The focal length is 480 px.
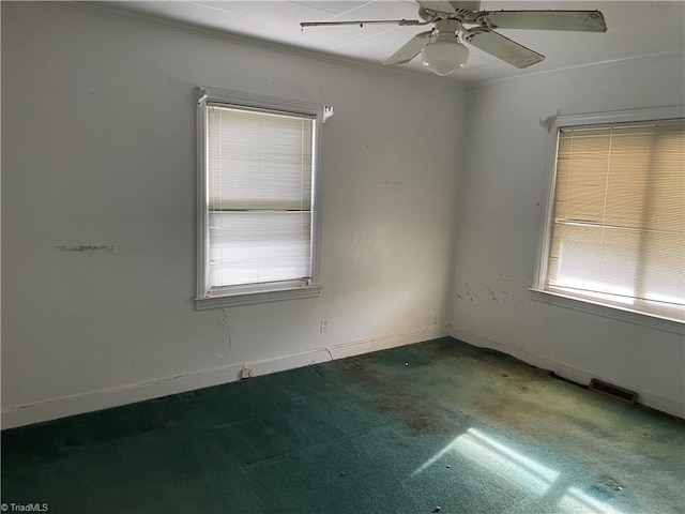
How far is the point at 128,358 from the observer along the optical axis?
10.5 feet

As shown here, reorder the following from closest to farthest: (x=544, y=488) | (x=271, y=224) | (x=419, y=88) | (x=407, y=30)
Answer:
(x=544, y=488), (x=407, y=30), (x=271, y=224), (x=419, y=88)

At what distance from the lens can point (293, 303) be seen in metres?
3.90

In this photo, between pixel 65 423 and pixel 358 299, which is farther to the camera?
pixel 358 299

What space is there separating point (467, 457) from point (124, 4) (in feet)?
10.7

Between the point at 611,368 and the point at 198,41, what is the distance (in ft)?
12.6

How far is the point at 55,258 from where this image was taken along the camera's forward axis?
288cm

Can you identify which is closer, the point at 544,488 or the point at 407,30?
the point at 544,488

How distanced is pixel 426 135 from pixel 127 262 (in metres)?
2.81

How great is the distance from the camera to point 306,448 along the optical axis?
9.19 ft

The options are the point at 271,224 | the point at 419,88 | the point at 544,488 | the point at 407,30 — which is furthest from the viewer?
the point at 419,88

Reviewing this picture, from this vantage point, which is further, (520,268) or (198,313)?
(520,268)

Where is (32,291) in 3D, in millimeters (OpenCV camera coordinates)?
(-1817, 204, 2832)

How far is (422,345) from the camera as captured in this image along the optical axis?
468 cm

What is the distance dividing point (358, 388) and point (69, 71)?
9.24ft

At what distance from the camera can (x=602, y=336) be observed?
12.3ft

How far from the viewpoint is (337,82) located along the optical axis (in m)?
3.86

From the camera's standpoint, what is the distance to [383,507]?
91.5 inches

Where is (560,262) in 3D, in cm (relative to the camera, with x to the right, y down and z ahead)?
(183, 5, 406)

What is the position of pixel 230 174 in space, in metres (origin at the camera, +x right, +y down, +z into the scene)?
(-0.80, -0.59, 3.45)

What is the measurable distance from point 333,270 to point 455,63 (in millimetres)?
2315

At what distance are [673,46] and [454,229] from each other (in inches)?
90.0

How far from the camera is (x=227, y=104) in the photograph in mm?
3363
